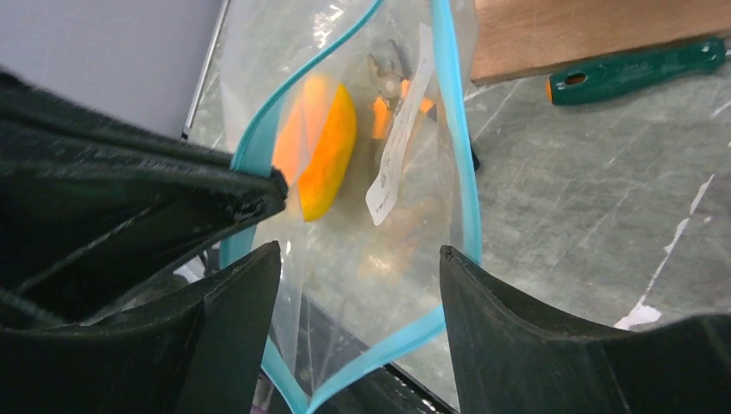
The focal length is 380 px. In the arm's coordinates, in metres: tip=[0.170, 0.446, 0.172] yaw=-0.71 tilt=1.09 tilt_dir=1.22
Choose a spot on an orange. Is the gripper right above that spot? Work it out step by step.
Orange: pixel (321, 147)
Going straight down, the gripper lands at: (484, 249)
Offset right in the picture ≈ -0.112 m
Offset up in the picture ≈ 0.082 m
Picture right, in the arm's axes = (cos(yaw), sin(yaw)) = (cos(-0.71), sin(-0.71)) = (0.758, -0.652)
Picture up, in the arm's axes = (-sin(yaw), cos(yaw)) = (0.652, 0.758)
Move = offset right × picture right + offset up × picture up = -0.112 × (0.758, -0.652) + 0.082 × (0.652, 0.758) = (-0.031, 0.135) m
Goal = tip + move = (0.170, 0.446) + (-0.031, 0.135) = (0.139, 0.581) m
Length of the move = √((-0.031)² + 0.135²) = 0.139 m
Lined up (within 0.02 m)? 0.139 ≥ 0.02, so no
